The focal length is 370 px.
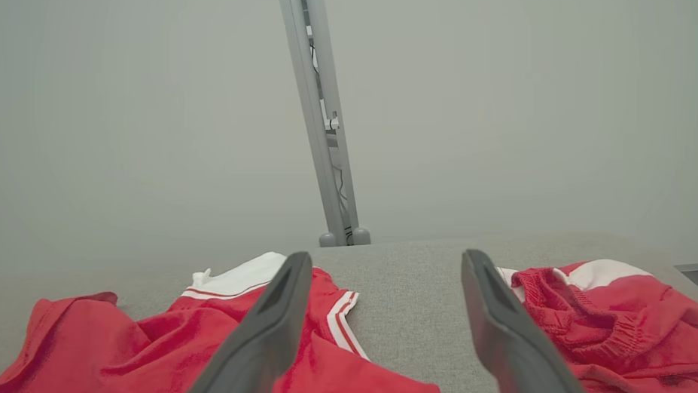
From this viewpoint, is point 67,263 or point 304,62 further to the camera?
point 67,263

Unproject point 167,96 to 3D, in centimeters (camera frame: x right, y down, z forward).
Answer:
(-35.0, -19.3, 74.8)

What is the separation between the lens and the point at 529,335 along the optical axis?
72 millimetres

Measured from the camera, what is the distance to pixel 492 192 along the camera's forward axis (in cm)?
76.3

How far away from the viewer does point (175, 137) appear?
0.78 metres

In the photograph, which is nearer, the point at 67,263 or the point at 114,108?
the point at 114,108

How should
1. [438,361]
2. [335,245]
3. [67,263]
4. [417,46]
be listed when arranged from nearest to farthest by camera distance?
[438,361] < [417,46] < [335,245] < [67,263]

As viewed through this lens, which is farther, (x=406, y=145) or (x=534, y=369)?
(x=406, y=145)

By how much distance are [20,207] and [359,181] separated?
77.4 cm

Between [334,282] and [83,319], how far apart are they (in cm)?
23.4

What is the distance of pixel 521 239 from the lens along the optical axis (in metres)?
0.47

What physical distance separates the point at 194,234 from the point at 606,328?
81.1 centimetres

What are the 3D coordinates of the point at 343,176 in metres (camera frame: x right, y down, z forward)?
(-0.011, -0.041, 0.787)

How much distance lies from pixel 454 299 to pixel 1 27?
94.4 cm

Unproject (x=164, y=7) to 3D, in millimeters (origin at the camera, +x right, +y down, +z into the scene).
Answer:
(-328, -337, 684)

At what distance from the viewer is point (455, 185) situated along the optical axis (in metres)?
0.77

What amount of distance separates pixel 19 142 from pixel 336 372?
91.6 centimetres

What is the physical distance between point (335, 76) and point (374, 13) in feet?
0.43

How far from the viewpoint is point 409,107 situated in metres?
0.72

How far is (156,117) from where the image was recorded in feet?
2.52

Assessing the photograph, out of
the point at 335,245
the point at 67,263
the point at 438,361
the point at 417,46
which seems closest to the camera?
the point at 438,361

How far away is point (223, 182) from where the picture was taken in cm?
80.9

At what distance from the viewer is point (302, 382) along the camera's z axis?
0.26 meters
